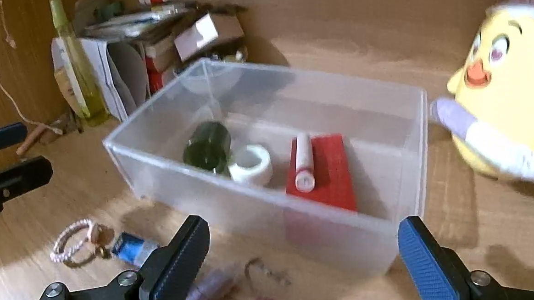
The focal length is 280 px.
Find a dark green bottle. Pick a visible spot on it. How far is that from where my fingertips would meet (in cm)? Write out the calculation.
Where the fingertips would meet: pixel (304, 224), depth ≈ 12.9 cm
Dark green bottle: pixel (208, 146), depth ≈ 23.9 cm
Ahead = object depth - fingertip depth = 23.9 - 12.9 = 11.0 cm
Right of the fingertips ≈ -8.3 cm
Down from the fingertips ≈ -3.7 cm
Straight-line distance = sqrt(ahead^2 + right^2 + down^2) = sqrt(11.0^2 + (-8.3)^2 + (-3.7)^2) = 14.3 cm
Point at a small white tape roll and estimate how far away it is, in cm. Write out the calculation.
Location: (249, 166)
Edge pixels: (230, 161), (272, 167)
Size in pixels = sqrt((272 - 230)^2 + (167 - 161)^2) = 42 px
Actual size ≈ 4.0 cm
Distance = focal length * actual size / size in pixels = 280 * 4.0 / 42 = 26.7 cm
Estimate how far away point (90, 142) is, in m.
0.337
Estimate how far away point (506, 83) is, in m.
0.186
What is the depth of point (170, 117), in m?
0.282
